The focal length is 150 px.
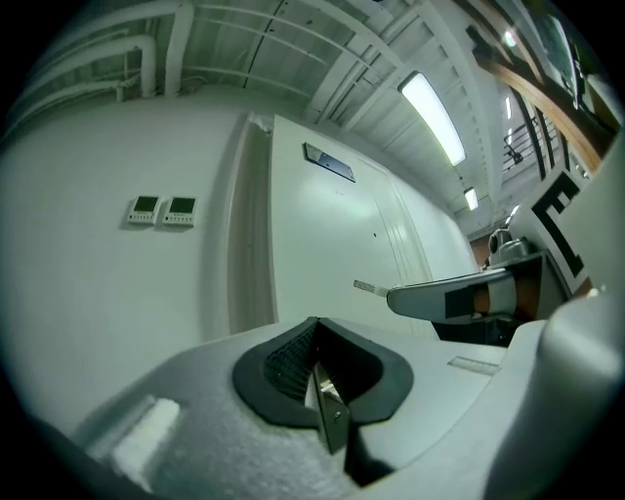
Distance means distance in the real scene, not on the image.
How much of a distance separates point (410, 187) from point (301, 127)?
130.5 cm

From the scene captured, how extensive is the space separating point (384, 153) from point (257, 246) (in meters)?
1.654

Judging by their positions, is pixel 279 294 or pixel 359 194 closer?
pixel 279 294

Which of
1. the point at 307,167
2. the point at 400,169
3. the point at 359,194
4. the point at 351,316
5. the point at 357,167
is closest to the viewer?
the point at 351,316

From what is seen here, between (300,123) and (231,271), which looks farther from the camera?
(300,123)

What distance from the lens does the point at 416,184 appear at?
1577mm

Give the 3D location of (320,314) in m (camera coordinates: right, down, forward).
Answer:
(0.015, 0.152, 0.311)

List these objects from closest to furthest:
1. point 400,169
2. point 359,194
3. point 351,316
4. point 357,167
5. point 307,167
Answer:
point 351,316 < point 307,167 < point 359,194 < point 357,167 < point 400,169

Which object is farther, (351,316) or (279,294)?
(351,316)

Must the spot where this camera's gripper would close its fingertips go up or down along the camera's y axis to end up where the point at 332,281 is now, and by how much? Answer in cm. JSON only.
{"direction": "down", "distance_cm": 3.5}

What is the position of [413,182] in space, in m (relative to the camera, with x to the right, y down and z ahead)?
(1.221, -0.799, 1.518)

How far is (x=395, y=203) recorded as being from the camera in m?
0.866

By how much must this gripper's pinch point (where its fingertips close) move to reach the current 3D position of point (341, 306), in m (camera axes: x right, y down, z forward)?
(0.060, 0.095, 0.240)

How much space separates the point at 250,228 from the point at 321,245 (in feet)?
0.641

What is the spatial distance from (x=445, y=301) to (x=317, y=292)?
0.270 metres

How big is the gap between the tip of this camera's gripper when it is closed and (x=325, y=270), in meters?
0.256

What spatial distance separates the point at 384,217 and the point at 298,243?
0.530 metres

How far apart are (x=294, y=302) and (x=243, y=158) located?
0.485 m

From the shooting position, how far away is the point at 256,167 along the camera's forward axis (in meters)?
0.448

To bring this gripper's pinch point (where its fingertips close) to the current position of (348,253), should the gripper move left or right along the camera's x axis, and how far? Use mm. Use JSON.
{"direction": "right", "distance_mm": 95}

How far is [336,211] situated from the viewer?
47.7 cm

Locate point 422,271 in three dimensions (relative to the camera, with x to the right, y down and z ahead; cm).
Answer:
(62.9, 14.5, 73.6)

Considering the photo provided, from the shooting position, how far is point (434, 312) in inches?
3.60

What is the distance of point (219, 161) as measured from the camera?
0.389 m

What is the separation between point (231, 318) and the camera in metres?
0.276

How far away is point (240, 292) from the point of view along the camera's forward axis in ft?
0.999

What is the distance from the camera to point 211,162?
376 mm
